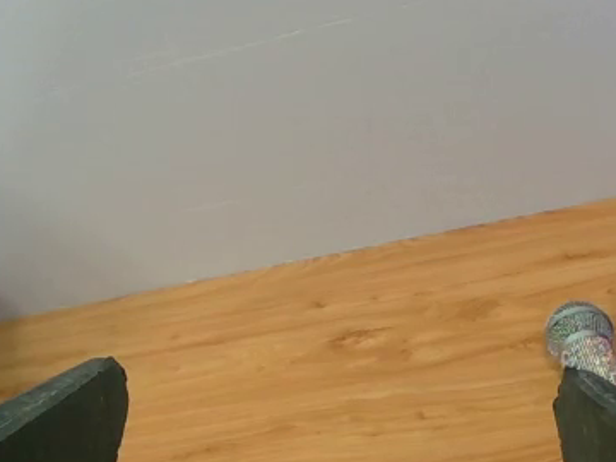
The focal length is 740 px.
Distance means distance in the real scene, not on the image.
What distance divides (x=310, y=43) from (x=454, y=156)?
0.176m

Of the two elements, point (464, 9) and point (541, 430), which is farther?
point (464, 9)

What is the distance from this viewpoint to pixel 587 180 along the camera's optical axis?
0.724 metres

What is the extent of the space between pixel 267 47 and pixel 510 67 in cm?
22.3

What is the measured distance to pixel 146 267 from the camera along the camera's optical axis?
2.713ft

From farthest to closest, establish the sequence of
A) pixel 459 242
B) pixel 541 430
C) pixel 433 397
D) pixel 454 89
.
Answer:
pixel 459 242
pixel 454 89
pixel 433 397
pixel 541 430

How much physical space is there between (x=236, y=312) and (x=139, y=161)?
180 mm

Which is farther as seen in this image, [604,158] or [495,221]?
[495,221]

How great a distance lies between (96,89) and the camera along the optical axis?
72.3cm

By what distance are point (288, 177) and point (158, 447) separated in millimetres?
294

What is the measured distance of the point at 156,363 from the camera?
71.4 centimetres

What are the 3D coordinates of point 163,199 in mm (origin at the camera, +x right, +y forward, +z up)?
(-148, 779, 31)

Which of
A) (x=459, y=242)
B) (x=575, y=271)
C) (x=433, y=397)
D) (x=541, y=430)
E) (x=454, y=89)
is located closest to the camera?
(x=541, y=430)

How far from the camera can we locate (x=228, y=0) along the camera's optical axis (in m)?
0.668

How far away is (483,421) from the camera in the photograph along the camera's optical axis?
528mm

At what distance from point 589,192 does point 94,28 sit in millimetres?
498

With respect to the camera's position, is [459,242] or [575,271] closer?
[575,271]

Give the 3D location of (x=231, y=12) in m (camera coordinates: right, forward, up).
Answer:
(-0.066, 0.674, 0.192)

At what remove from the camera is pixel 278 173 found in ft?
2.465

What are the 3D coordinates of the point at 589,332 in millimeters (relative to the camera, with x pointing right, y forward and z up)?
(204, 511, -73)

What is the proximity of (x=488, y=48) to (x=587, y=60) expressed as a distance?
0.092m

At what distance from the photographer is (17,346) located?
81.6 cm

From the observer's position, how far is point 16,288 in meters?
0.858
